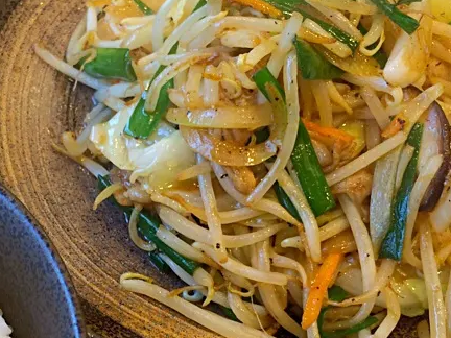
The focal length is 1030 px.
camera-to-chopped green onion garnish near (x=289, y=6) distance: 35.3 centimeters.
